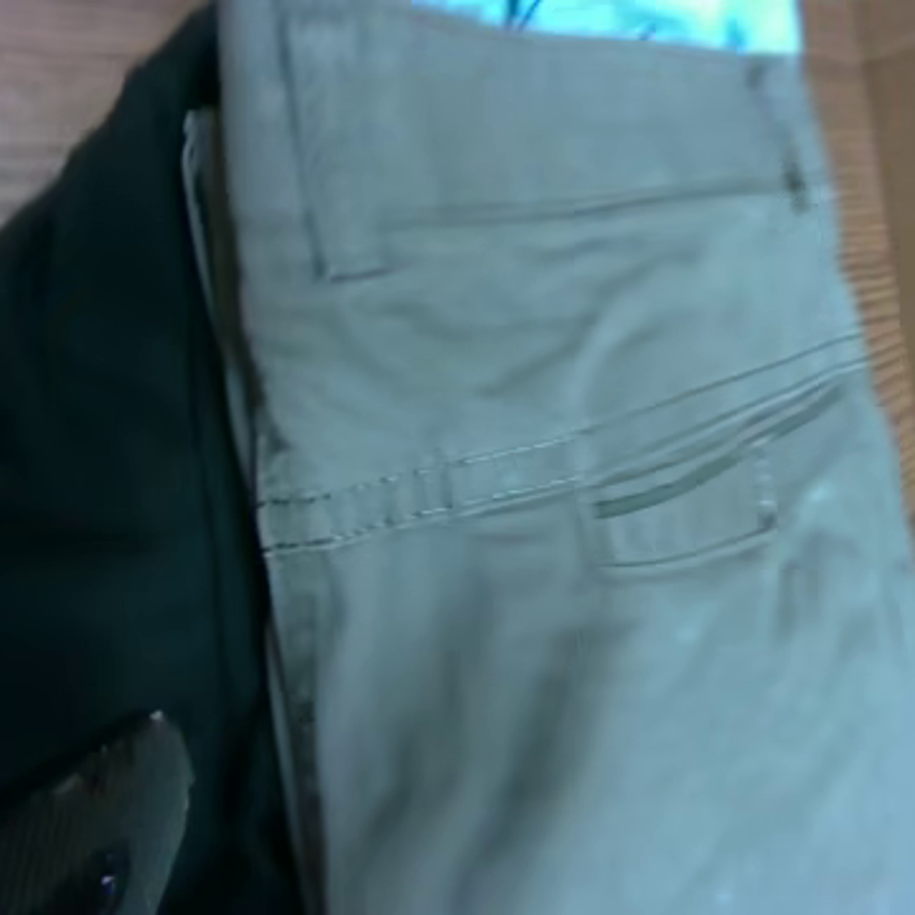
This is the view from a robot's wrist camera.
The scene depth at the black garment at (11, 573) is 14.1 centimeters.
The distance from the camera to the grey shorts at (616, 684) is 18.1 centimeters.
With respect to the fingers, the grey shorts are located on the right.
